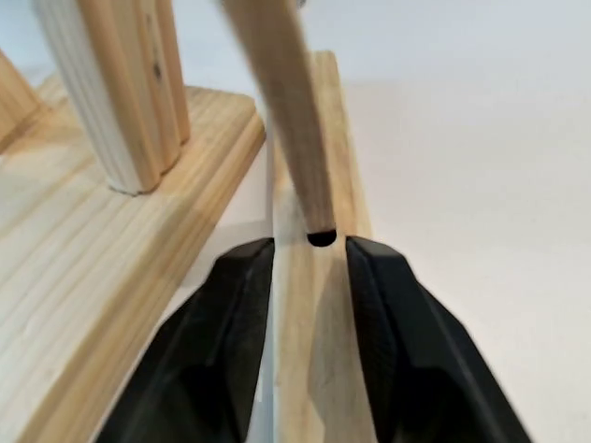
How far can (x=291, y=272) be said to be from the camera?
0.317 ft

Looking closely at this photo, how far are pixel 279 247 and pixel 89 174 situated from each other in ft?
0.30

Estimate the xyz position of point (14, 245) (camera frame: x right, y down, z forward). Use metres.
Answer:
(-0.105, 0.009, 0.107)

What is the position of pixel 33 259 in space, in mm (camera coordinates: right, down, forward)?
(-94, 14, 103)

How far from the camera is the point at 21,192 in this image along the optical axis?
12.2cm

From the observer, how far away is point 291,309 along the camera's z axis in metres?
0.09

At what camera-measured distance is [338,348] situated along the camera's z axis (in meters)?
0.08

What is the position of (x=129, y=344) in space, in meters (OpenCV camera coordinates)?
(-0.058, 0.043, 0.098)

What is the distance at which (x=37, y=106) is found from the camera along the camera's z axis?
0.497 feet

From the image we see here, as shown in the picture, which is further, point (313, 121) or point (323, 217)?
point (323, 217)

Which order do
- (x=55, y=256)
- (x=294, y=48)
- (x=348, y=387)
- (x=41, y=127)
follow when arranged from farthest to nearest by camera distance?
(x=41, y=127), (x=55, y=256), (x=348, y=387), (x=294, y=48)

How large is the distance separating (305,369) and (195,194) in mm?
80

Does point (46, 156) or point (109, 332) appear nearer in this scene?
point (109, 332)

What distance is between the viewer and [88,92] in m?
0.08

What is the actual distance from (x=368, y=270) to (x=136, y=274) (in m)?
0.08

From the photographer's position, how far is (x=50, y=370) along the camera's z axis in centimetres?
8.1

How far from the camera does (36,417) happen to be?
0.07 m

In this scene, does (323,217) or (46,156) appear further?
(46,156)

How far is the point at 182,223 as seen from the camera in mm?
113

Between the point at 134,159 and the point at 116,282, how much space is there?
0.140ft

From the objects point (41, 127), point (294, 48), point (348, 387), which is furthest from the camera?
point (41, 127)

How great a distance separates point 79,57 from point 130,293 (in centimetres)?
7.0
